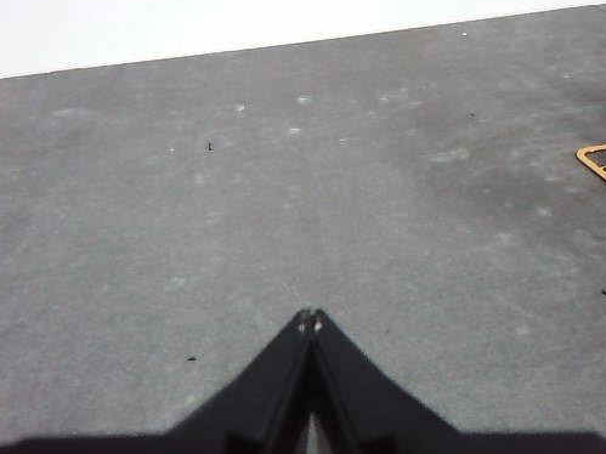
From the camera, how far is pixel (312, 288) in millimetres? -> 315 mm.
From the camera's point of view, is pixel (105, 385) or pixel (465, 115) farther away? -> Pixel (465, 115).
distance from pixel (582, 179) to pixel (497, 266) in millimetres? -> 119 mm.
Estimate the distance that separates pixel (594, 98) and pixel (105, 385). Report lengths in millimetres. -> 453 mm.
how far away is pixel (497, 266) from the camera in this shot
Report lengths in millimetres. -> 315 mm.
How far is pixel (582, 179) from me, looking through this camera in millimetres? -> 381 mm.
